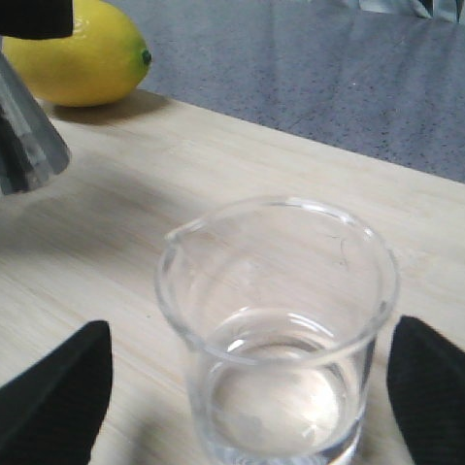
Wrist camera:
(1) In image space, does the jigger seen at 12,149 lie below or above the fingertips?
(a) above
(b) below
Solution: (a) above
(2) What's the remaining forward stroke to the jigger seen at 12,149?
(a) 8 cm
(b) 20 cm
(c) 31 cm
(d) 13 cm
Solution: (a) 8 cm
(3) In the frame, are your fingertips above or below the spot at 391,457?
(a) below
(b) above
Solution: (b) above
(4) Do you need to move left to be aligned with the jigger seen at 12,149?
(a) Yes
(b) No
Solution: (a) Yes
